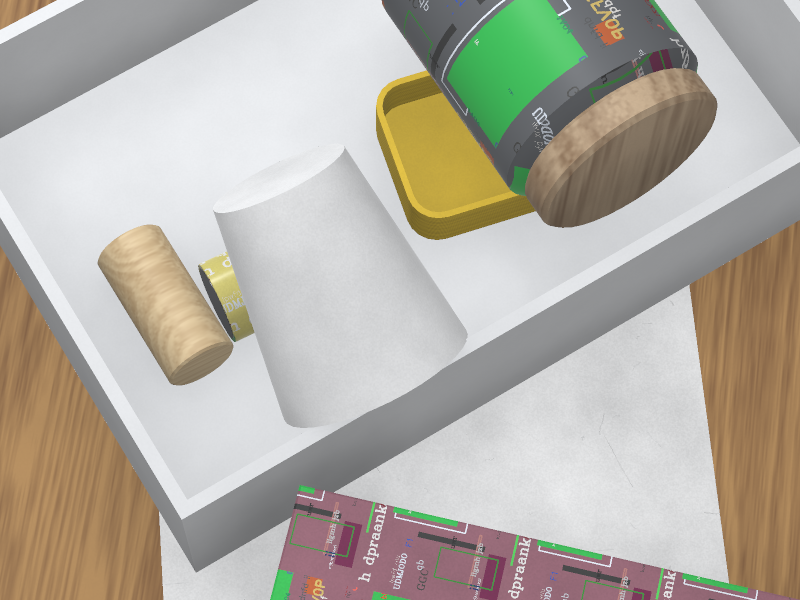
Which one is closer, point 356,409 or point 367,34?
point 356,409

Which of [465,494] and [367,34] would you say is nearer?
[465,494]

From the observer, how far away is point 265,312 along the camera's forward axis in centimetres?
85.2

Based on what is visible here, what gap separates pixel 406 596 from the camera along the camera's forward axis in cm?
85.7

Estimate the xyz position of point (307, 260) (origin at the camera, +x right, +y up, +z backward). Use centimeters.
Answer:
(-3.2, 1.4, -83.9)

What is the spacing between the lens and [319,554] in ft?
2.827

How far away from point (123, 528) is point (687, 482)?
21.6 cm

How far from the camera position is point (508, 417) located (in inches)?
37.00

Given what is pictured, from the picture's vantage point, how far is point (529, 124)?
879 millimetres

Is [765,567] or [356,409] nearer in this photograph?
[356,409]

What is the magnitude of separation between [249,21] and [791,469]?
284mm

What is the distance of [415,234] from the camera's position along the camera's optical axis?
963 mm

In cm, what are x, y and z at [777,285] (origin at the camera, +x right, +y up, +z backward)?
(14.9, 0.6, -96.1)

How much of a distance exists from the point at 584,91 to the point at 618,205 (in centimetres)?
7.5

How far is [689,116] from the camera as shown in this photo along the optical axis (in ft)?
2.931

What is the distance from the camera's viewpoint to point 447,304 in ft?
2.864

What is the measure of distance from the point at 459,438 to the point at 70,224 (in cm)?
17.6

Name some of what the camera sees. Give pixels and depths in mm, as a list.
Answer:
- cup [333,289]: 840 mm
- cylinder [165,304]: 921 mm
